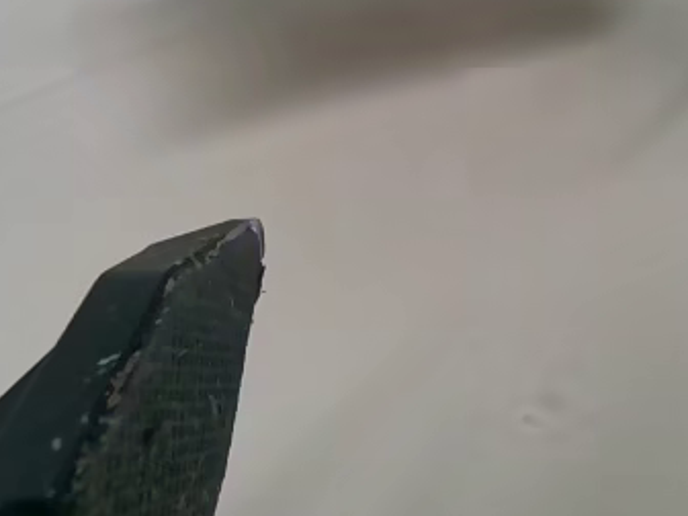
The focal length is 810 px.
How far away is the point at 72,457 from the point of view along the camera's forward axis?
0.208 ft

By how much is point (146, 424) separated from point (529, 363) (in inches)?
6.56

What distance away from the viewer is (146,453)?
7.2 cm

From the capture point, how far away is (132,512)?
70mm

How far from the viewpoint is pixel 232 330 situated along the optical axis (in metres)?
0.095

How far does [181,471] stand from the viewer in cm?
7.9

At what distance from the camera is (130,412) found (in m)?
0.069

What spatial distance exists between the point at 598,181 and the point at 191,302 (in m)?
0.244

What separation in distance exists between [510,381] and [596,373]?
2.4 centimetres

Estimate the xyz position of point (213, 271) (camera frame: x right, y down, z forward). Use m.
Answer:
(-0.014, 0.001, 0.090)

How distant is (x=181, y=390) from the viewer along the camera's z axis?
7.9cm

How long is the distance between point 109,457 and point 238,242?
3.6cm

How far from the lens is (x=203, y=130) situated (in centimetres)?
31.3

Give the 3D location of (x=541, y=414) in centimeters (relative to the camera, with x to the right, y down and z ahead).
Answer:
(5.1, 4.0, 20.8)

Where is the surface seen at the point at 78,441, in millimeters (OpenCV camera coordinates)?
(-19, 13, 64)

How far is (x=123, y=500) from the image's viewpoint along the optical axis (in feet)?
0.225
